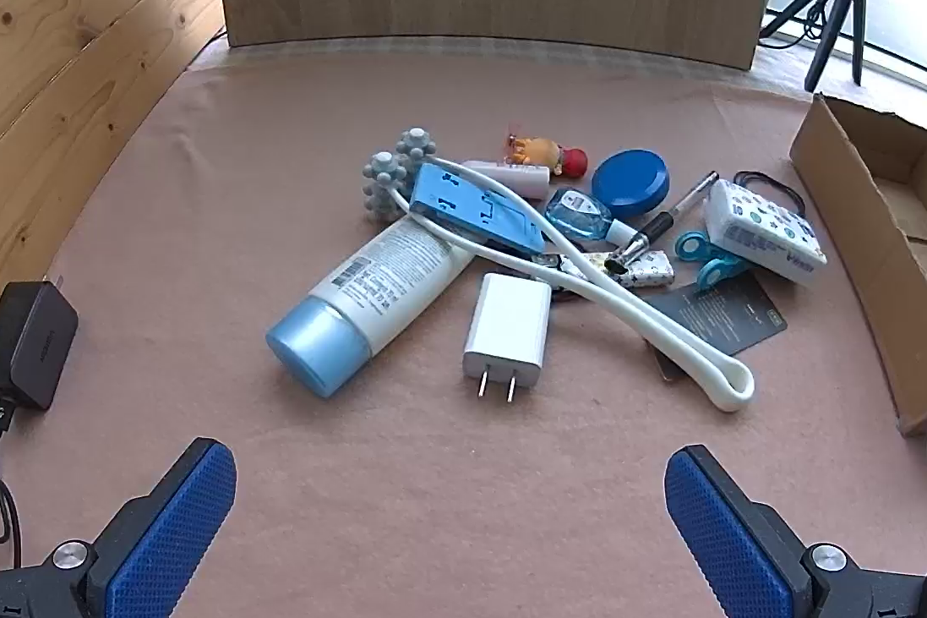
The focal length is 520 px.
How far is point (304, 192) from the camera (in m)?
0.32
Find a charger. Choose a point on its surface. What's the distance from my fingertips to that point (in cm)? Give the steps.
Where the fingertips would meet: at (450, 425), depth ≈ 13.1 cm
Charger: at (507, 333), depth ≈ 23.4 cm
Forward = object depth − fingertip depth = 23.4 − 13.1 = 10.3 cm
Right of the fingertips ≈ 2.5 cm
Down from the fingertips ≈ -1.5 cm
Total distance = √(forward² + right² + down²) = √(10.3² + 2.5² + (-1.5)²) = 10.7 cm
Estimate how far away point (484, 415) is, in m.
0.23
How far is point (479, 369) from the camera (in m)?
0.24
